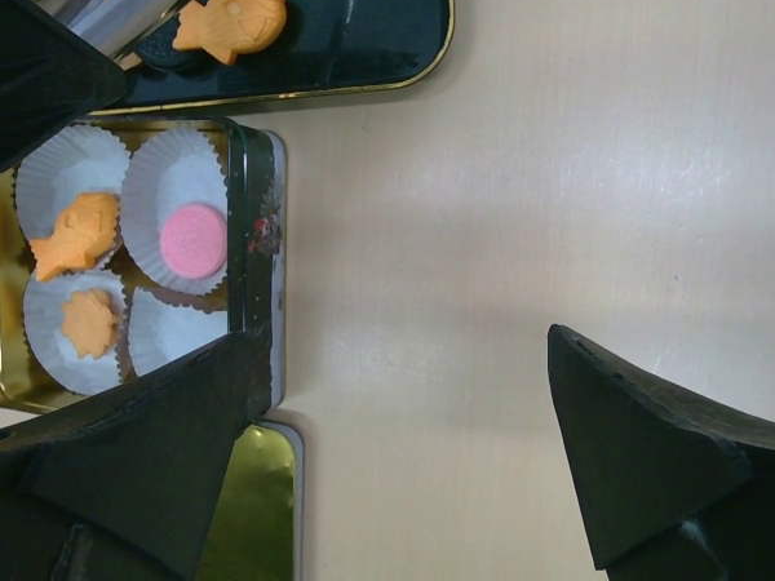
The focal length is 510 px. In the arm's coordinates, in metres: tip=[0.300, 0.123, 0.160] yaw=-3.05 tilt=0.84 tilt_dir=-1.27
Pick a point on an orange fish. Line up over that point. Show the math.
Orange fish: at (84, 233)
Spot straight below the gripper: (464, 295)
Offset right in the image ≈ -0.221 m
Offset up in the image ≈ 0.039 m
Image right, in the arm's axes = (cos(yaw), sin(yaw)) = (cos(-3.05), sin(-3.05)) = (-0.996, -0.091)
Image up, in the arm's axes = (-sin(yaw), cos(yaw)) = (0.091, -0.996)
Move = offset right · image right + offset up · image up = -0.221 · (-0.996, -0.091) + 0.039 · (0.091, -0.996) = (0.224, -0.019) m
New position = tip + move = (0.300, 0.123) + (0.224, -0.019) = (0.524, 0.104) m
Length of the move = √(0.224² + (-0.019)²) = 0.225 m
Lined up before moving (within 0.02 m)? 0.225 ≥ 0.02, so no
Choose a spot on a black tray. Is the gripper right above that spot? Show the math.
Black tray: at (371, 22)
Spot straight below the gripper: (464, 295)
Offset right in the image ≈ -0.048 m
Offset up in the image ≈ 0.149 m
Image right, in the arm's axes = (cos(yaw), sin(yaw)) = (cos(-3.05), sin(-3.05)) = (-0.996, -0.091)
Image up, in the arm's axes = (-sin(yaw), cos(yaw)) = (0.091, -0.996)
Move = offset right · image right + offset up · image up = -0.048 · (-0.996, -0.091) + 0.149 · (0.091, -0.996) = (0.061, -0.144) m
New position = tip + move = (0.300, 0.123) + (0.061, -0.144) = (0.361, -0.021) m
Length of the move = √(0.061² + (-0.144)²) = 0.156 m
Lined up (within 0.02 m)? 0.156 ≥ 0.02, so no
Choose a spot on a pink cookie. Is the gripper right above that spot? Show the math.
Pink cookie: at (194, 233)
Spot straight below the gripper: (464, 295)
Offset right in the image ≈ -0.156 m
Offset up in the image ≈ 0.037 m
Image right, in the arm's axes = (cos(yaw), sin(yaw)) = (cos(-3.05), sin(-3.05)) = (-0.996, -0.091)
Image up, in the arm's axes = (-sin(yaw), cos(yaw)) = (0.091, -0.996)
Move = offset right · image right + offset up · image up = -0.156 · (-0.996, -0.091) + 0.037 · (0.091, -0.996) = (0.159, -0.023) m
New position = tip + move = (0.300, 0.123) + (0.159, -0.023) = (0.459, 0.100) m
Length of the move = √(0.159² + (-0.023)²) = 0.161 m
Lined up (within 0.02 m)? 0.161 ≥ 0.02, so no
